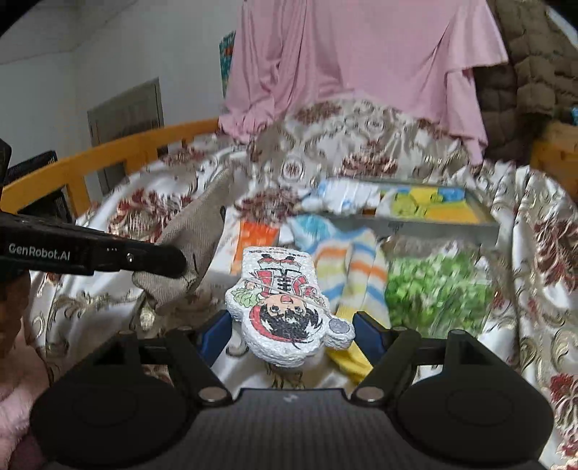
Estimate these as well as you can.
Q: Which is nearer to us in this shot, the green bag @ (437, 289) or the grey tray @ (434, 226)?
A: the green bag
